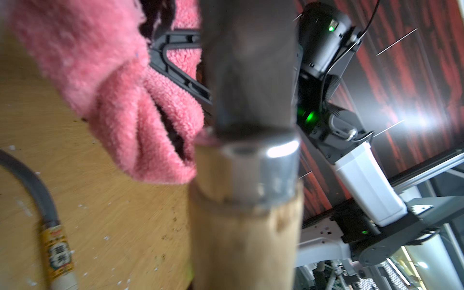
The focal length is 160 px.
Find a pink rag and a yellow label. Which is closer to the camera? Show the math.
Pink rag: pixel (83, 39), depth ≈ 4.8 cm
Yellow label: pixel (57, 252), depth ≈ 21.0 cm
Depths: 4.8 < 21.0
Answer: pink rag
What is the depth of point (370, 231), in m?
0.28
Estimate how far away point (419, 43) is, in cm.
48.5
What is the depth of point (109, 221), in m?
0.30
